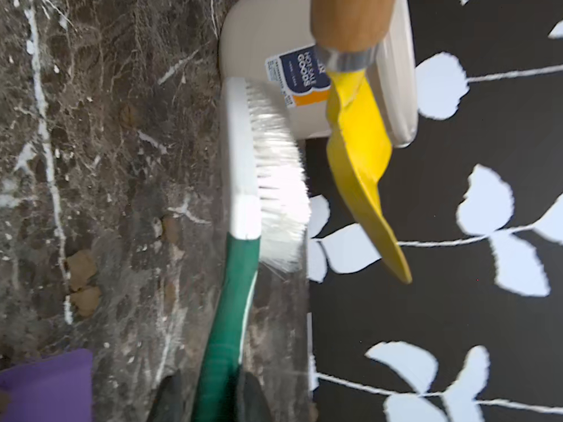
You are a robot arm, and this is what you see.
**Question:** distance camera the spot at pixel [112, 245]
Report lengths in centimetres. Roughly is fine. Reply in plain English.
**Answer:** The estimated depth of the spot at pixel [112, 245] from the camera is 27 cm.

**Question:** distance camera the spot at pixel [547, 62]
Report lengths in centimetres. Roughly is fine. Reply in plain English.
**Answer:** The estimated depth of the spot at pixel [547, 62] from the camera is 60 cm.

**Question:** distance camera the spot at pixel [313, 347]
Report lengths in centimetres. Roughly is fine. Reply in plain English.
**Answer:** The estimated depth of the spot at pixel [313, 347] from the camera is 69 cm.

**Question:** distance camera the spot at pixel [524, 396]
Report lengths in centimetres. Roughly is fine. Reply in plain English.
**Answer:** The estimated depth of the spot at pixel [524, 396] from the camera is 58 cm.

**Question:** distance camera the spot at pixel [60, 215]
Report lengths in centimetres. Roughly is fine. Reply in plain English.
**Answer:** The estimated depth of the spot at pixel [60, 215] from the camera is 23 cm.

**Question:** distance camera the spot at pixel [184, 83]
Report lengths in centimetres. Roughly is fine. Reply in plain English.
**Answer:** The estimated depth of the spot at pixel [184, 83] from the camera is 36 cm.

